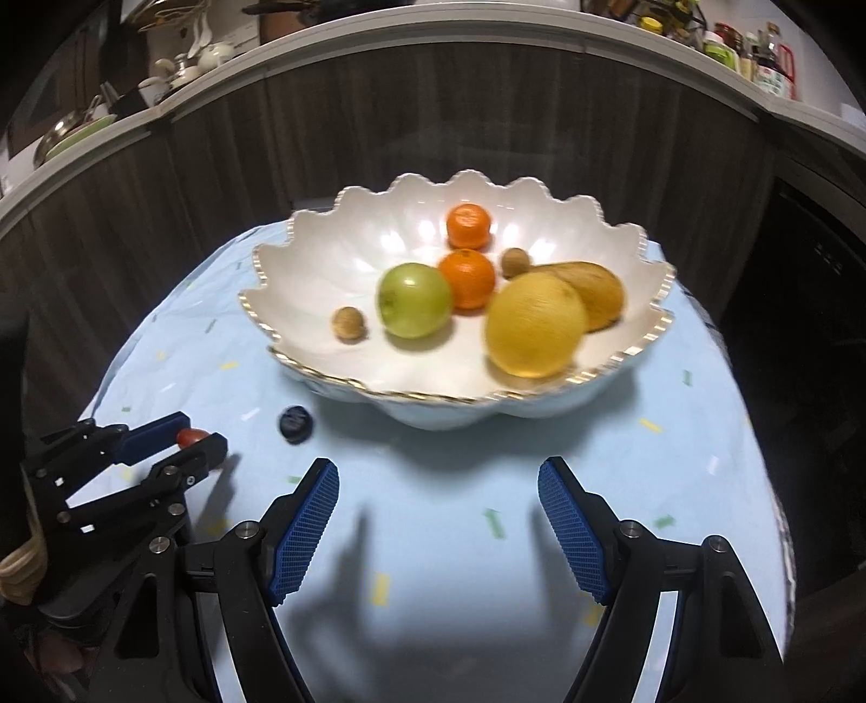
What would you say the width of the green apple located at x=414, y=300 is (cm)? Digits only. 4.8
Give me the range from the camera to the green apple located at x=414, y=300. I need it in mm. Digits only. 190
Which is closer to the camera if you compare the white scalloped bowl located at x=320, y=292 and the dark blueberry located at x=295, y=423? dark blueberry
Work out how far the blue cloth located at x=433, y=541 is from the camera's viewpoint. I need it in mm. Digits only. 139
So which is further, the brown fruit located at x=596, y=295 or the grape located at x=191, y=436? brown fruit
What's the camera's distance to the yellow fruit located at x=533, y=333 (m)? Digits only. 0.155
